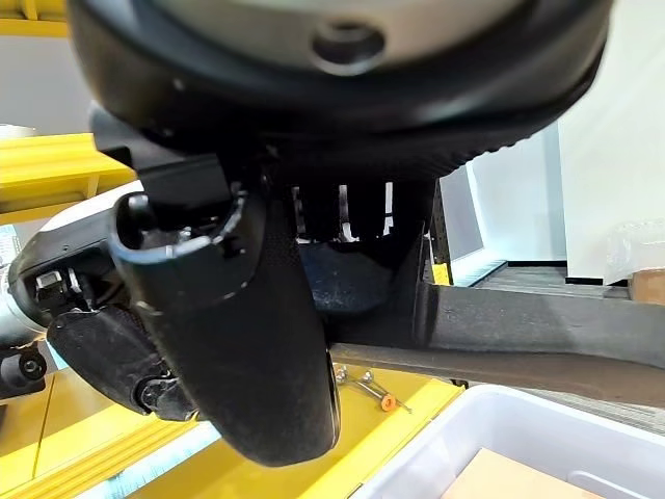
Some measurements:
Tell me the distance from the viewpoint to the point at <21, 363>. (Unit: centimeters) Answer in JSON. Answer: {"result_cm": 17.7}
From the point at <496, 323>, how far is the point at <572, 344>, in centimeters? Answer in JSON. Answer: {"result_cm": 1.7}
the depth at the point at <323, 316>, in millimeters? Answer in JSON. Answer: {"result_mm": 88}
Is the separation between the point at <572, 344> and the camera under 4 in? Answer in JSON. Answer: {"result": true}
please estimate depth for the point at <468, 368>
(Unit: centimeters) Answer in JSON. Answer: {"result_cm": 8.1}
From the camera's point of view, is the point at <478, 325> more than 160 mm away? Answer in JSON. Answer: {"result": false}
